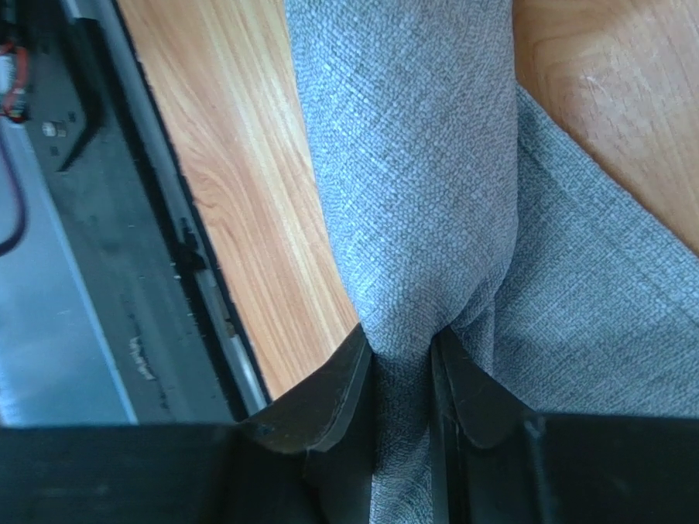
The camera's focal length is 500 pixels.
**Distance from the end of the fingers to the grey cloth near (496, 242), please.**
46 mm

